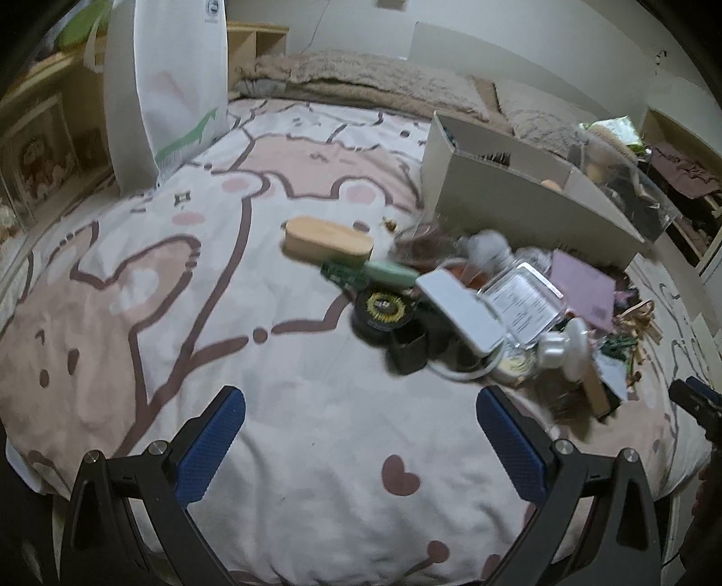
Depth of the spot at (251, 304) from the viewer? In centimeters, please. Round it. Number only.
21
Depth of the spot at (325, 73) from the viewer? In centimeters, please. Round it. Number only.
62
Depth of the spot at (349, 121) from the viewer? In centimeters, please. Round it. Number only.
57
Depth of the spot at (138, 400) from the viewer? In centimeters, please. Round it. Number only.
14
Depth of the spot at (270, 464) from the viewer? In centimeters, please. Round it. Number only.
14
